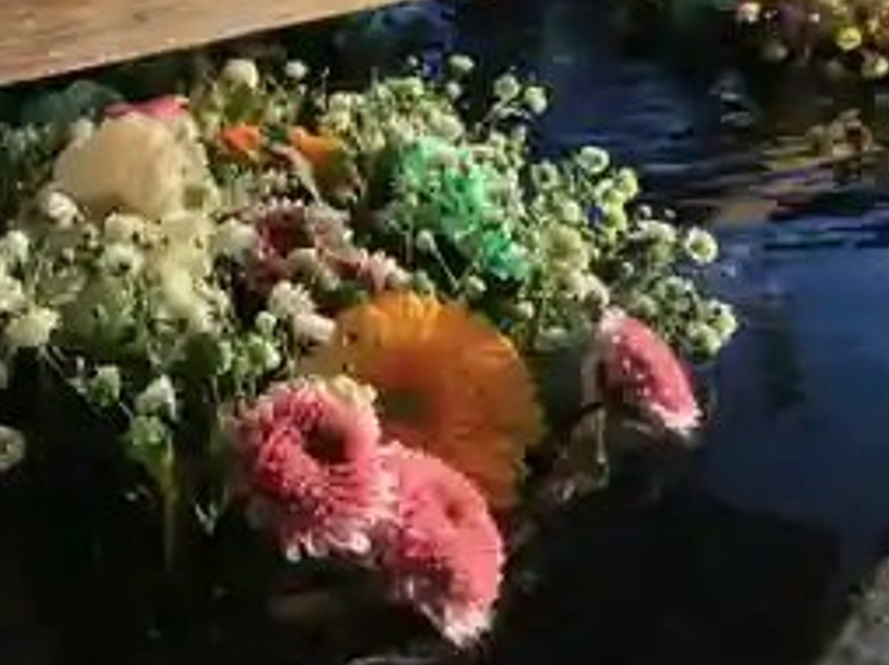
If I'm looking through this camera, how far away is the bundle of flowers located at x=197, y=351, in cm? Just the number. 55.8
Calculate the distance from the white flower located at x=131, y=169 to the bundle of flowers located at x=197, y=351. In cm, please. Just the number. 7.7
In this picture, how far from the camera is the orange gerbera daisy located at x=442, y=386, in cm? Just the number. 59.1
